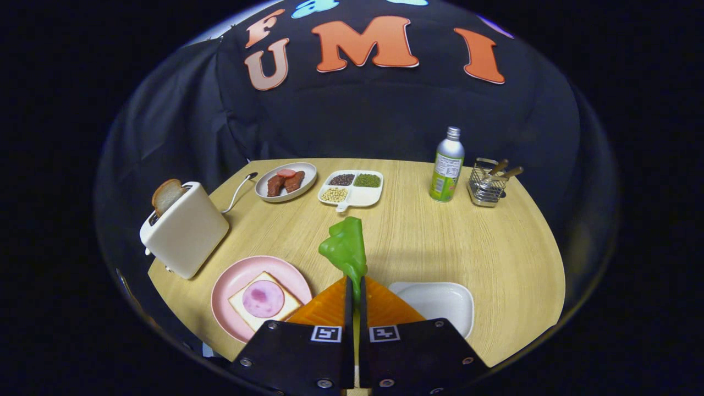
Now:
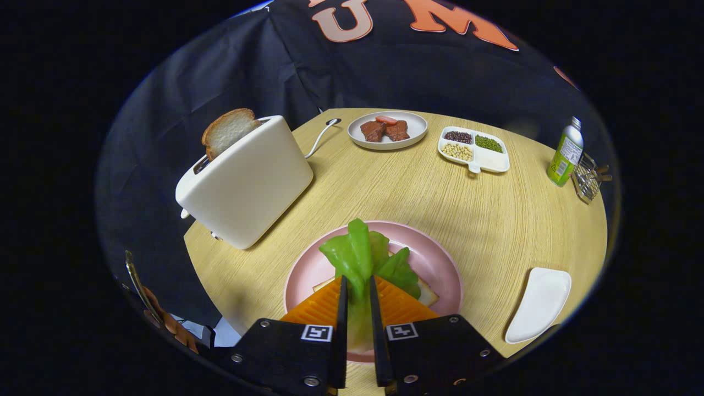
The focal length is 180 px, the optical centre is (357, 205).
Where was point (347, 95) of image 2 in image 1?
[271, 142]
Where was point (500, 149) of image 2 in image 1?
[377, 183]
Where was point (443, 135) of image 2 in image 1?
[328, 181]
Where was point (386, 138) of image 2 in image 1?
[283, 191]
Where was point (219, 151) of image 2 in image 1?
[162, 211]
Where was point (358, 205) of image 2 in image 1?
[256, 247]
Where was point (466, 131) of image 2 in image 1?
[352, 172]
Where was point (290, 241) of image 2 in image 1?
[216, 274]
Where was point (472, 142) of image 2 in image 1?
[351, 182]
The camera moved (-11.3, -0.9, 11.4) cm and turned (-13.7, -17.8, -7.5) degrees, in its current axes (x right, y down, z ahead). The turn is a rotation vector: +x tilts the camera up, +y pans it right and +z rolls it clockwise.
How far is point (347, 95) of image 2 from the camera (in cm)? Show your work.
In image 1: (271, 142)
Lens distortion: too large to triangulate
Depth by eye ≈ 82.0 cm
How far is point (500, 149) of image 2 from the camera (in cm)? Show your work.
In image 1: (377, 183)
Lens distortion: too large to triangulate
Depth by eye ≈ 29.2 cm
